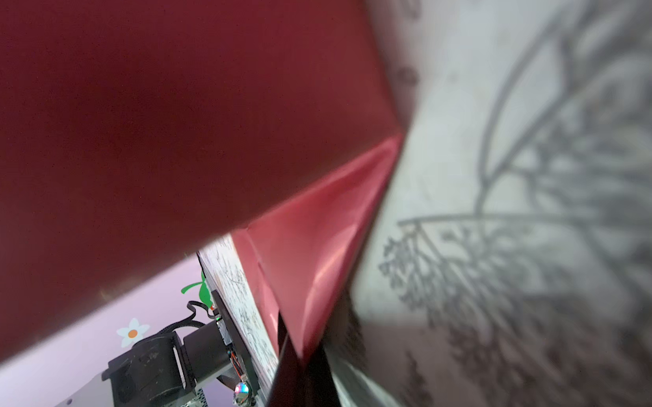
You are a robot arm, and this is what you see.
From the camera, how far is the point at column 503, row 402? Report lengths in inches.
Roughly 1.6 in
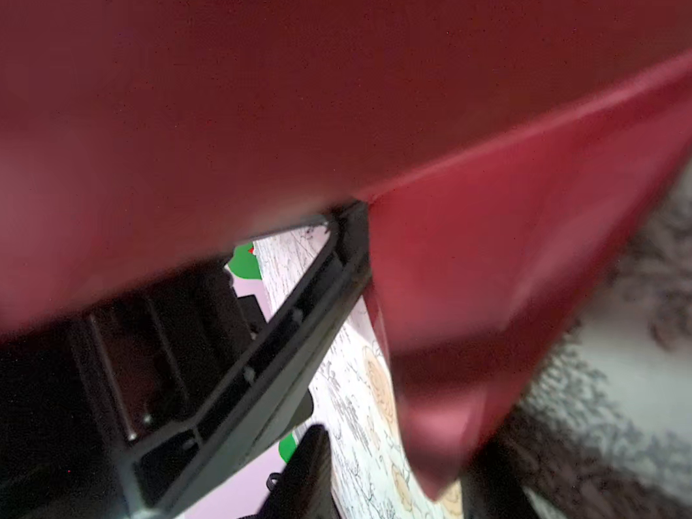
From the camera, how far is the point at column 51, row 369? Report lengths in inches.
Roughly 4.5 in
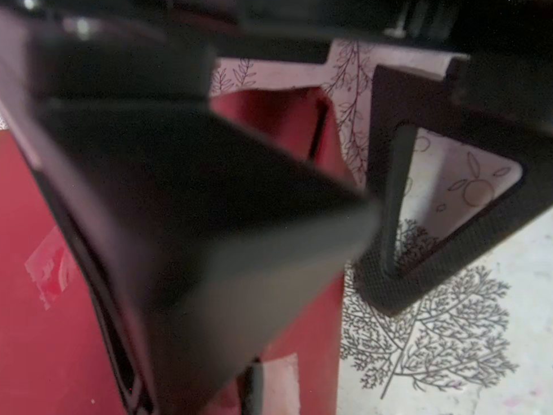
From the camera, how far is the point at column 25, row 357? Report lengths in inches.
Roughly 4.2 in
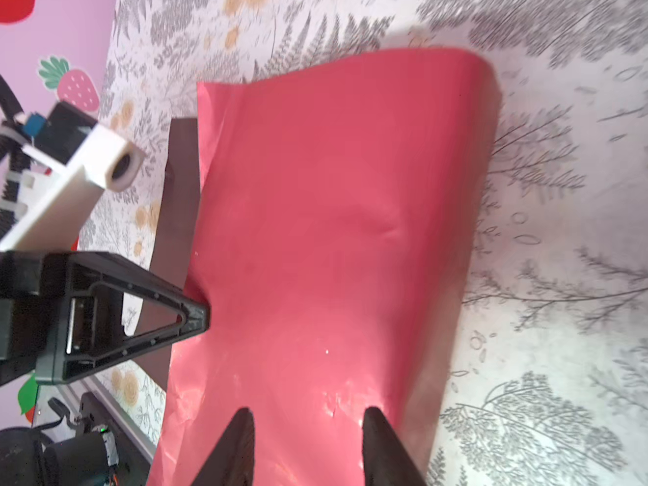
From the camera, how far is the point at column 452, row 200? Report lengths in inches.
Roughly 5.8 in
